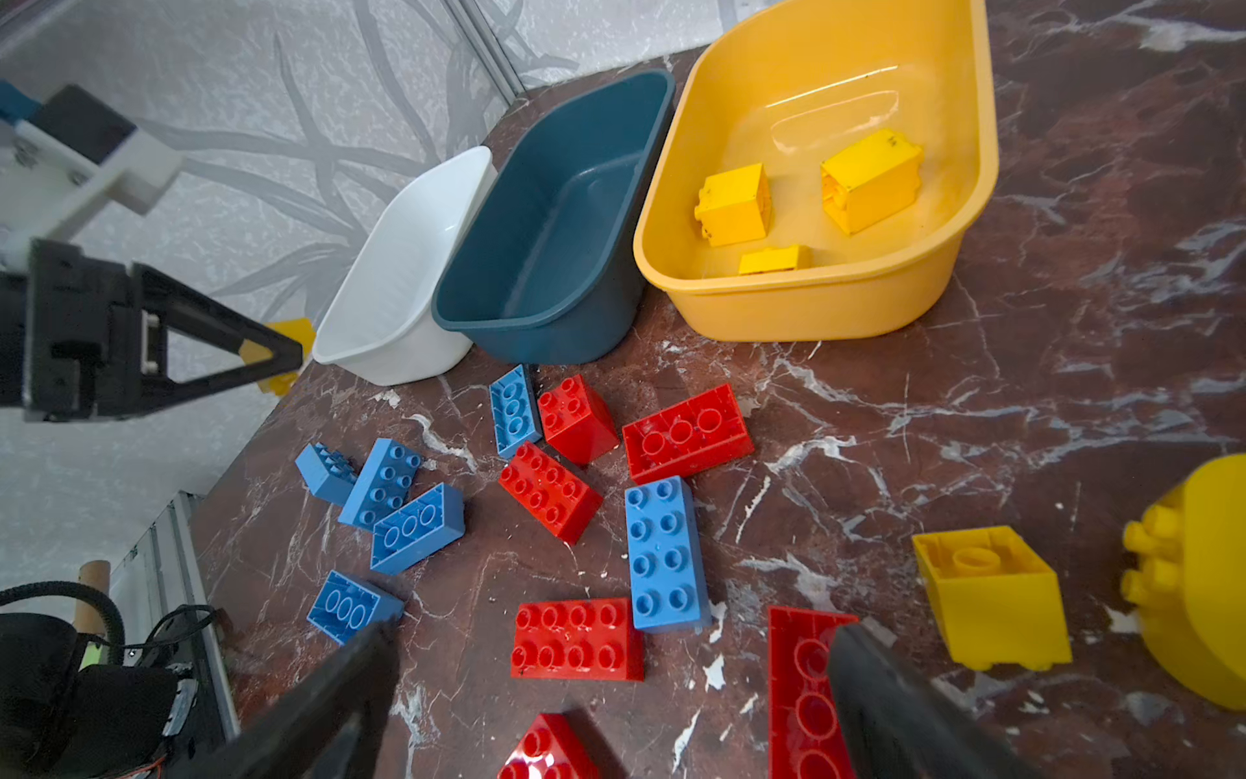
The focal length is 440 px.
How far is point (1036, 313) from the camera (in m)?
0.20
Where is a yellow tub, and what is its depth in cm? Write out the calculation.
Pixel: (808, 310)
Edges: (656, 171), (998, 171)
Size in pixels = 998 - 656 = 342 px
Actual size ~ 16.9 cm
Distance from the camera = focal length * actual size / size in pixels = 440 * 16.9 / 342 = 21.7 cm
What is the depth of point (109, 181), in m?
0.21
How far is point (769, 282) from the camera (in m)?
0.20
